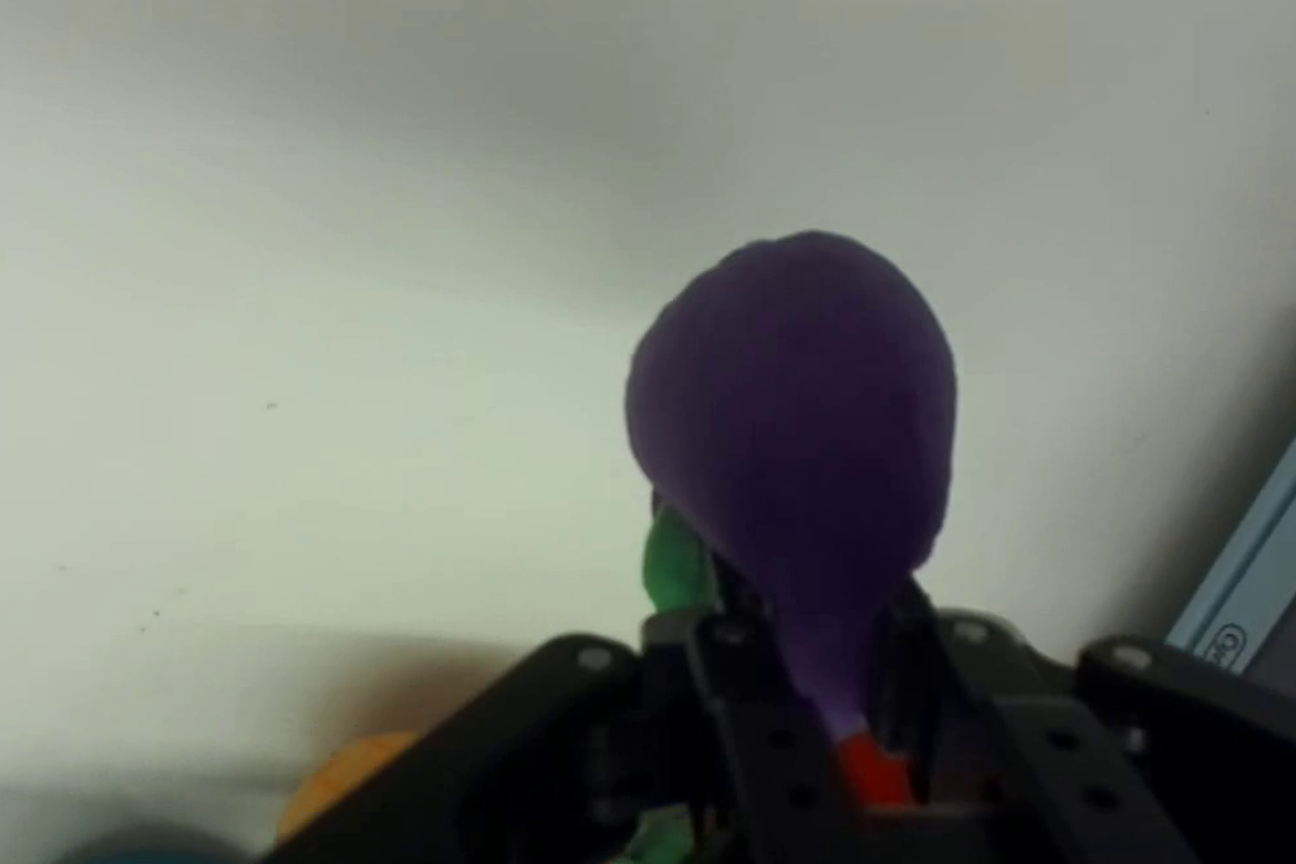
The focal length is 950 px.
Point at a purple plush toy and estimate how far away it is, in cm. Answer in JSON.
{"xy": [793, 381], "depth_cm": 14.0}
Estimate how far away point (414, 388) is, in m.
0.28
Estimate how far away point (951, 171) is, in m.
0.27
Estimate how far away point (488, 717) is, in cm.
10.9
